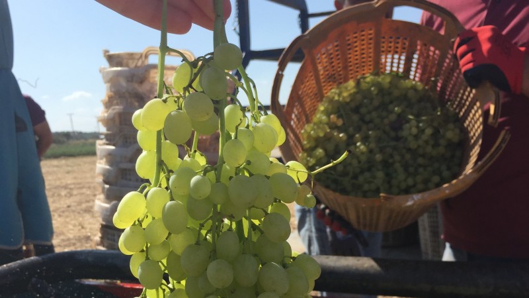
the individual green grape at pixel (x=174, y=216) z distance from camera: 0.438m
pixel (x=141, y=237) z-depth: 0.450m
pixel (x=262, y=130) z distance from camera: 0.452m
the individual green grape at pixel (x=174, y=216) distance from pixel (x=174, y=28): 0.154m
